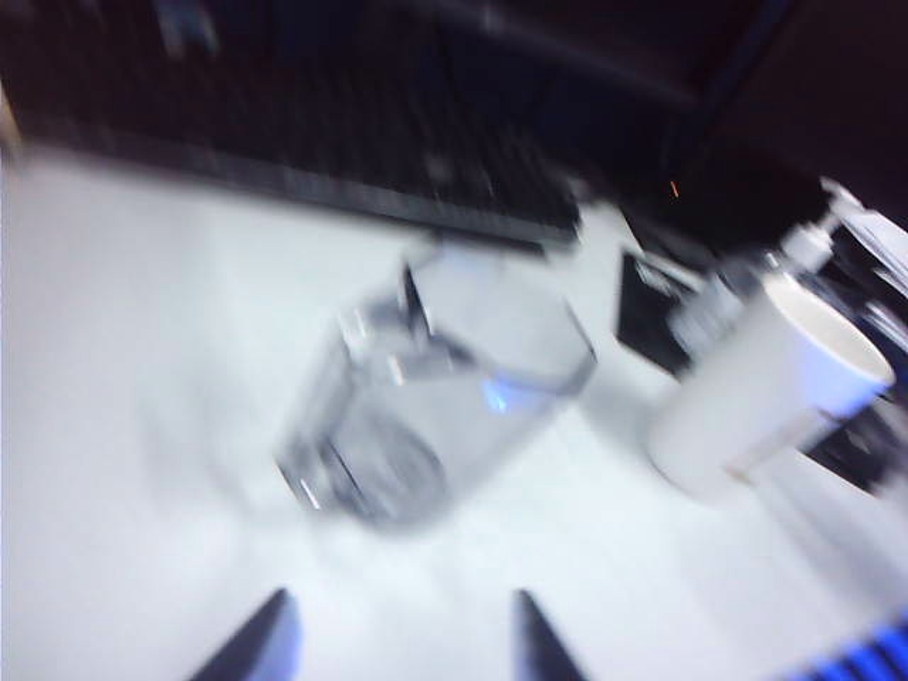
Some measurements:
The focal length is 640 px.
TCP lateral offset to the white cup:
7 in right.
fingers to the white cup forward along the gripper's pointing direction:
9 in.
